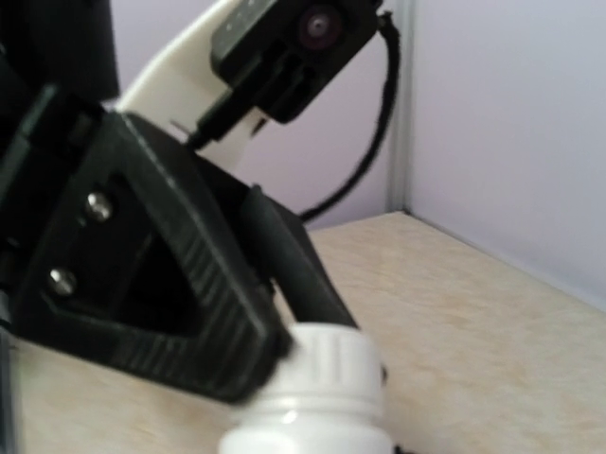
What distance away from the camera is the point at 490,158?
0.772 metres

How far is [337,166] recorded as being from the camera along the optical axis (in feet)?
2.964

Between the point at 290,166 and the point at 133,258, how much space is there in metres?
0.736

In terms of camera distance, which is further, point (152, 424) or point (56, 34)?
point (152, 424)

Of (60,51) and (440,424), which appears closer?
(60,51)

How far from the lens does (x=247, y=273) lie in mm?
91

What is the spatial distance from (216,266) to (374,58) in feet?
2.788

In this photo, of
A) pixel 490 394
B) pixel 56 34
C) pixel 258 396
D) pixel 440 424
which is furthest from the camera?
pixel 490 394

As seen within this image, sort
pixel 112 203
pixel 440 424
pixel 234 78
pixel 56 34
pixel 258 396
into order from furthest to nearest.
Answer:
1. pixel 440 424
2. pixel 56 34
3. pixel 234 78
4. pixel 112 203
5. pixel 258 396

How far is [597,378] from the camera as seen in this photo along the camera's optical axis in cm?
47.2

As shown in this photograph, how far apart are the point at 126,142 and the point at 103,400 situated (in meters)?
0.428

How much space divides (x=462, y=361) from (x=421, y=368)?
0.050 metres

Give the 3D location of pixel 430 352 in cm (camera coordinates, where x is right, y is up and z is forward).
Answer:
(15.1, -14.3, 53.3)

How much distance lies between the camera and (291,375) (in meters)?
0.078

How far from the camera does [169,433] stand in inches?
16.59

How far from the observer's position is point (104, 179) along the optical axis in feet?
0.364

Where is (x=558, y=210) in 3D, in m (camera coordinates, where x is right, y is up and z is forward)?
(0.392, 0.025, 0.676)

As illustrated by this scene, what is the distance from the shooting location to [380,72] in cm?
87.9

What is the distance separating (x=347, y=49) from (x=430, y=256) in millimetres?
650

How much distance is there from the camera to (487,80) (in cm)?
74.1

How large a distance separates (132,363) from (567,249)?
728mm

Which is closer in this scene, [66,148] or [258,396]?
[258,396]

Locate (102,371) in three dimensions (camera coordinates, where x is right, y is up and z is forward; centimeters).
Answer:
(-21.6, -15.9, 50.1)
